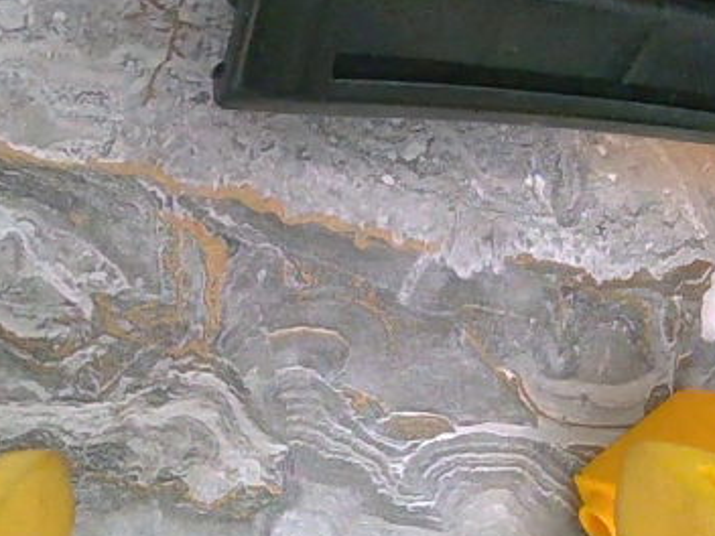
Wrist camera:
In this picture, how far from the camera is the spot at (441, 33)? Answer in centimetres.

The camera is 12.1 centimetres from the spot at (441, 33).

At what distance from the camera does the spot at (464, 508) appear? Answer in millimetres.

I'd say 166 millimetres.

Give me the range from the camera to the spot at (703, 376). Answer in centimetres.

It's about 19.9 centimetres away.

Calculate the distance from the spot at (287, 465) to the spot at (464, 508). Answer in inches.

Estimated: 1.6 inches.

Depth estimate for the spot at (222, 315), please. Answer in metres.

That's 0.145 metres.

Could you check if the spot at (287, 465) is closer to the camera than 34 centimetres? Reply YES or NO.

YES

